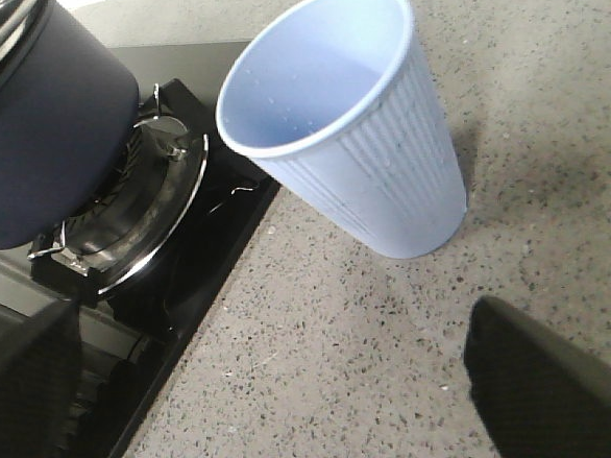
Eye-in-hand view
Measure the gap from the fingertips to the pot at 42,102. Tell me briefly. Answer: The pot at 42,102 lies roughly 8.9 inches from the fingertips.
Figure out whether the cup at 326,100 lies left or right of the hand. Use a full sentence. Answer: From the hand's current position, the cup at 326,100 is to the right.
Up or down relative to the camera picture to get the arm pointing at the cup at 326,100? Use a full sentence. Answer: For the fingers to point right at the cup at 326,100, the wrist-cam view says move up.
